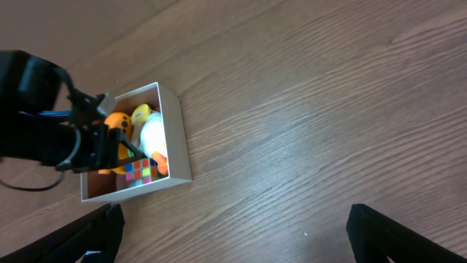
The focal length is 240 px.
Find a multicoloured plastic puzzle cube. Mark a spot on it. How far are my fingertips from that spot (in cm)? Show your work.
Where the fingertips would meet: pixel (230, 217), depth: about 9.5 cm
Multicoloured plastic puzzle cube: pixel (141, 174), depth: about 45.8 cm
Forward = object depth - fingertip depth = 45.8 - 9.5 = 36.3 cm
Right of the fingertips: about -17.3 cm
Down from the fingertips: about 5.0 cm
Straight-line distance = sqrt(forward^2 + right^2 + down^2) = sqrt(36.3^2 + (-17.3)^2 + 5.0^2) = 40.5 cm
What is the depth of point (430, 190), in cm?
36.8
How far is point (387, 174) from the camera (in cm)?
39.0
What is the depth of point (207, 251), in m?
0.444
